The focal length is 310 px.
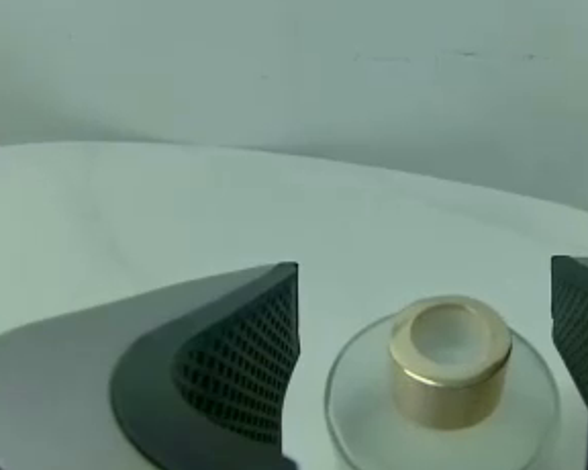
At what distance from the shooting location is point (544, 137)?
1.268ft

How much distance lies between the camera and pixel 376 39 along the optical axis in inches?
15.92

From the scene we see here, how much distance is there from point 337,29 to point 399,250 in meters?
0.35

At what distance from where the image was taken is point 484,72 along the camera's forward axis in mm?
369

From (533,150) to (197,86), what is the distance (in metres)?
0.62

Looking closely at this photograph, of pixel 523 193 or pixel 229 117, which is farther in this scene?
pixel 229 117

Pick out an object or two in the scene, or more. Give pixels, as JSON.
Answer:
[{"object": "small gold cap", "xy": [452, 358]}, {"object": "small container", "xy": [439, 430]}]

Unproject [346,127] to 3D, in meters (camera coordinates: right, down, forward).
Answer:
(0.079, -0.174, 0.495)

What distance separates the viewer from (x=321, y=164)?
0.48 m

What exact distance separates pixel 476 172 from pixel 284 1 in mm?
444

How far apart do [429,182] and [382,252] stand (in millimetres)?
132

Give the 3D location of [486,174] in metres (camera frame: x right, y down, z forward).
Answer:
(0.324, -0.088, 0.457)

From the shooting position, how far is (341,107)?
47.9cm

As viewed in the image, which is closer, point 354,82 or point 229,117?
point 354,82

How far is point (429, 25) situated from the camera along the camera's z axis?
14.30 inches

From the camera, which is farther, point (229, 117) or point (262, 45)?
point (229, 117)

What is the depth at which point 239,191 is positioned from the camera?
0.46 meters

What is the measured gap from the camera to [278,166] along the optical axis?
497mm
